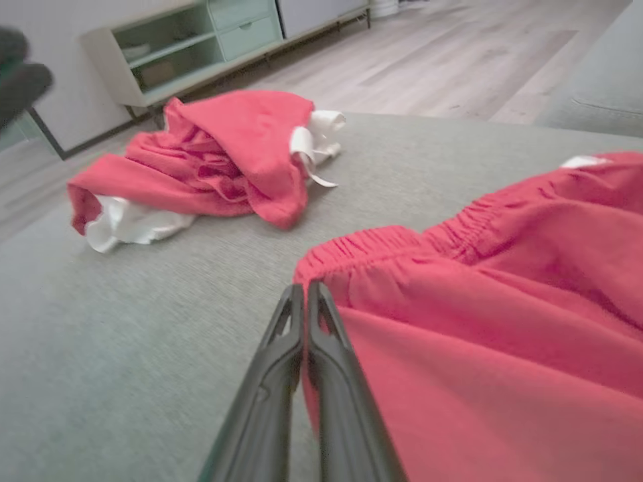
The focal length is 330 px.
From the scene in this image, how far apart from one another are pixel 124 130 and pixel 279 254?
219.5 cm

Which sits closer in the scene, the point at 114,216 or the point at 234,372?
the point at 234,372

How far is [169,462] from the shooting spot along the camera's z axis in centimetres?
12.7

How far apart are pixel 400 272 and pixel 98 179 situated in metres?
0.23

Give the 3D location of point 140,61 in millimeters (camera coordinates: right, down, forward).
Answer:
(-913, -904, 1661)

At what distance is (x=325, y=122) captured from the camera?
0.926 ft

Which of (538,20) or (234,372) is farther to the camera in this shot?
(538,20)

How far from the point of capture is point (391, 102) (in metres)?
1.43

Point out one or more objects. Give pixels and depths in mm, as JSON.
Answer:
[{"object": "gathered elastic waistband", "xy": [394, 242], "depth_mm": 145}]

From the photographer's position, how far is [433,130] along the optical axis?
0.31 m

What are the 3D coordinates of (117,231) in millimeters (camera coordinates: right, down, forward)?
(-155, -7, 243)

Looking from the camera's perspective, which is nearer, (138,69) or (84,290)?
(84,290)

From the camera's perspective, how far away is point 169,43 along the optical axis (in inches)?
70.24

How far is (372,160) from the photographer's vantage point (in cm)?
27.8

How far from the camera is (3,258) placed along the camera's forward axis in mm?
308

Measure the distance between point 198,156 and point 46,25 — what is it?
2.04 m

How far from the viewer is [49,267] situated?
269 millimetres

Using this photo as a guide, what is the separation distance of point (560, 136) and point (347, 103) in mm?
1375
